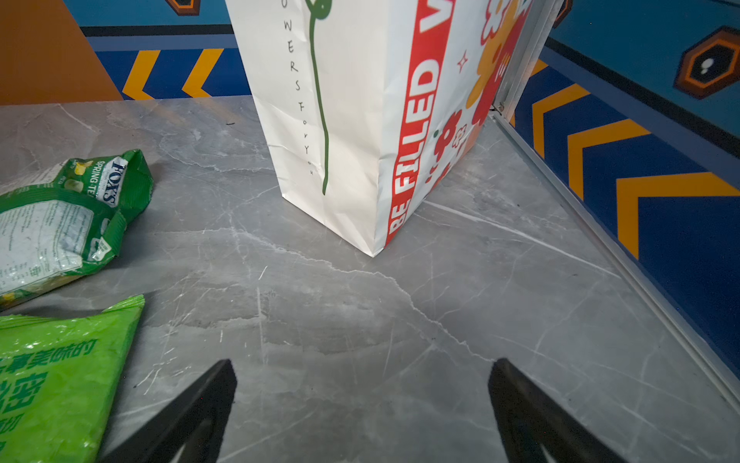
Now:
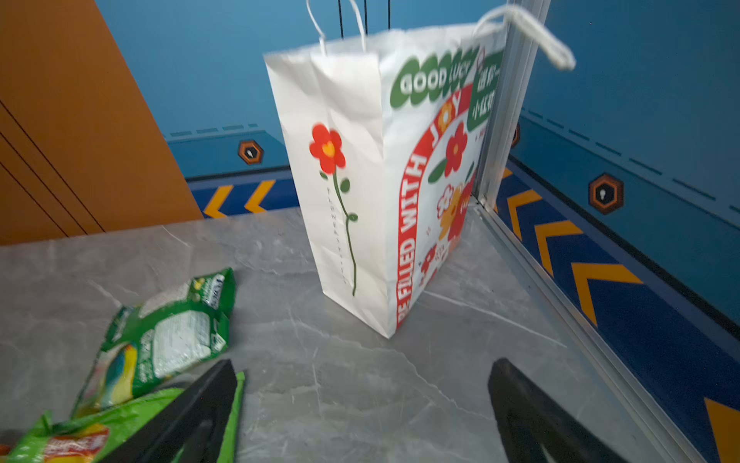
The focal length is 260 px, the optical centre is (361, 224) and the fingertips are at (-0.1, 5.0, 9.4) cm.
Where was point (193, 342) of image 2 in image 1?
[51, 246]
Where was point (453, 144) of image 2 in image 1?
out of view
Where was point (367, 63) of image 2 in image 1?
out of view
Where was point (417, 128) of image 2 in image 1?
out of view
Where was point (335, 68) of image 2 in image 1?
out of view
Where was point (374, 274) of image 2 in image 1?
[359, 145]
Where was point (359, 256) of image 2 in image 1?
[334, 113]
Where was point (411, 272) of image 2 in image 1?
[420, 145]
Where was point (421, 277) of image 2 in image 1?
[431, 164]
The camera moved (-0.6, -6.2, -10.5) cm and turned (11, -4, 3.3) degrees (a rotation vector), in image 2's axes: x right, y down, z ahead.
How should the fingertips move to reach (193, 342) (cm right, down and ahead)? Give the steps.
Same point in image 1: (51, 246)
Lens distortion: small
With the camera's turn undone = (51, 246) rotated by (-11, 4, -3.3) degrees = (84, 311)
Shift in x = 84 − 193 = -109 px
Pixels from centre = 84 − 361 = -277 px
Depth = (focal length × move right − pixels from centre × move ahead) ÷ shift = (260 × (-0.6) − (-277) × (-10.5)) ÷ (-109) = (-156 − 2908.5) ÷ (-109) = -3064.5 ÷ (-109) = 28.1 cm
Right of the camera ≈ -18.1 cm
Down from the camera ≈ 12.1 cm
Offset = (right, down, depth) − fingertips = (-18.1, 12.1, 28.1) − (-0.1, 5.0, 9.4) = (-18.0, 7.1, 18.7) cm
If I closed now, would that point be between the fingertips? no
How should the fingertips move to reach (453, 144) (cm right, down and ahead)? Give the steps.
Same point in image 1: out of view, so can't triangulate
Depth ≈ 22.2 cm
Right of the camera ≈ 7.8 cm
Down from the camera ≈ -6.4 cm
Offset = (right, down, depth) − fingertips = (7.8, -6.4, 22.2) − (-0.1, 5.0, 9.4) = (7.9, -11.4, 12.8) cm
If I closed now, would that point be between the fingertips? no
